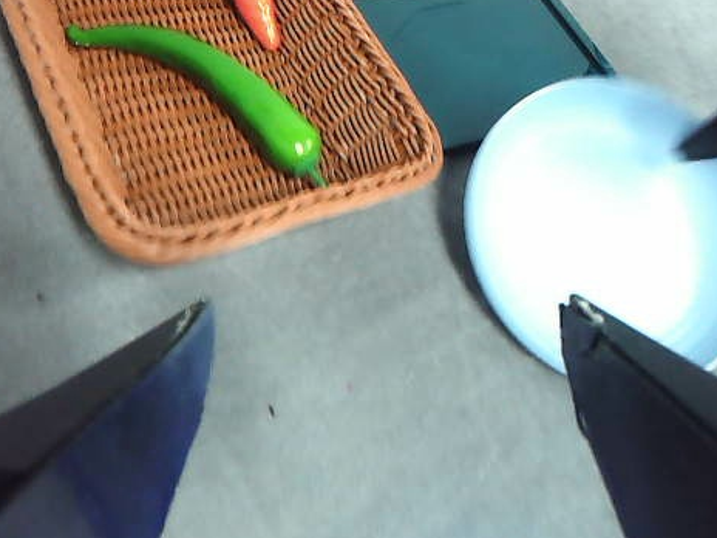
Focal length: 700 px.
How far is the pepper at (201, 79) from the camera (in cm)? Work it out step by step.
True size ≈ 14.6 cm
Opposite edges: (110, 25), (322, 152)
Apparent size = √((322 - 110)² + (152 - 25)²) = 247 px
Depth = focal length · true size / apparent size = 700 · 14.6 / 247 = 41.4 cm
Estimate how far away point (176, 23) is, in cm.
45.3
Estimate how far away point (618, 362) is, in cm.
10.5
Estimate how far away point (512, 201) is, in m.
0.468
